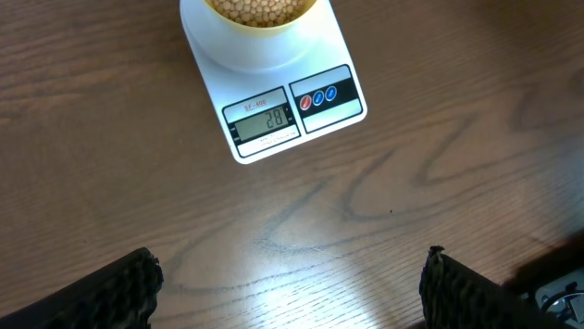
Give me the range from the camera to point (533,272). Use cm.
Its depth is about 35.7 cm.
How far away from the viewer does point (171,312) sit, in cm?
31.4 cm.
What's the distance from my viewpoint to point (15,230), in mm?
I'd estimate 300 mm.
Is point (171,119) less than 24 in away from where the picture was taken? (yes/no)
Yes
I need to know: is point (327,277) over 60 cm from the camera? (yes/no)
No
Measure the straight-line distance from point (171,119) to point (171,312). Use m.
Roughly 0.203 m in a straight line.
